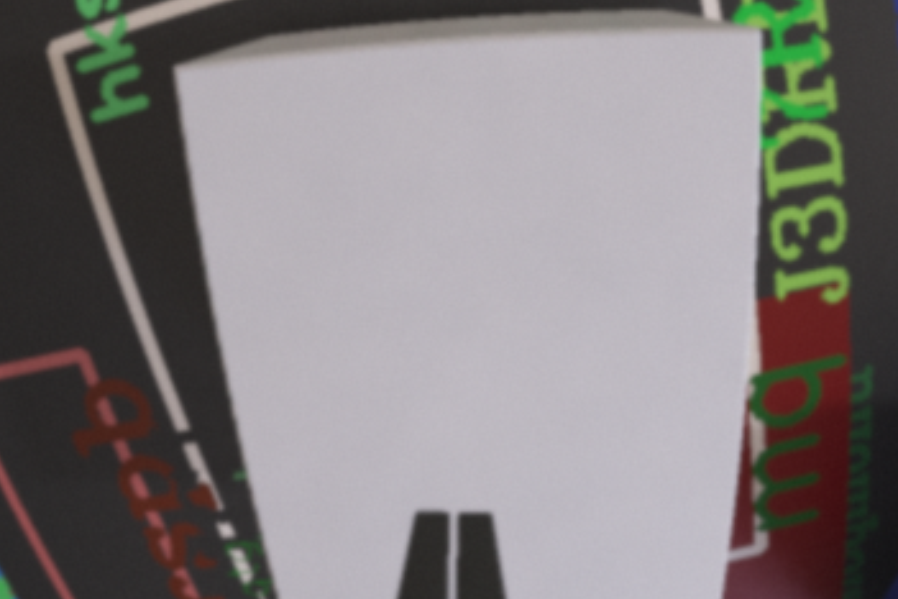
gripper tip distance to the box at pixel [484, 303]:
4 centimetres
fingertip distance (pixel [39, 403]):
16 centimetres
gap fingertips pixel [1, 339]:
17 centimetres
